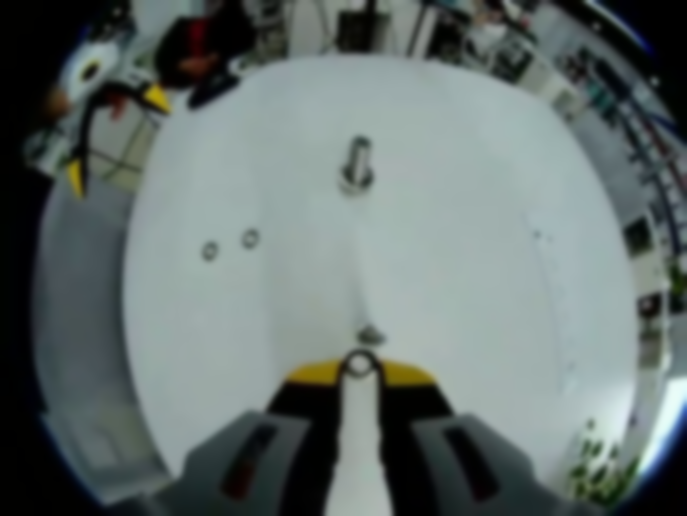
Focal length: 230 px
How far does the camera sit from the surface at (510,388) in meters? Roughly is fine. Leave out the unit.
0.19
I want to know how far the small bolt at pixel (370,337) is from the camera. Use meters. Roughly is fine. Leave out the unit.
0.19
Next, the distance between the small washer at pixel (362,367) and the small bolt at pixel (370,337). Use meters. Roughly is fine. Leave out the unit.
0.07
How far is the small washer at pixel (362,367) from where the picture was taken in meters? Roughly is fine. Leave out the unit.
0.12
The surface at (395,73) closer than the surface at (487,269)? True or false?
false
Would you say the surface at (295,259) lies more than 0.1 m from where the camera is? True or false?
true
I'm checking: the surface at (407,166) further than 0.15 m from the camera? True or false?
true
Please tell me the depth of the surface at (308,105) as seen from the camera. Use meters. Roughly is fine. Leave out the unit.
0.28
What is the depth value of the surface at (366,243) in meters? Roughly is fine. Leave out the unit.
0.22
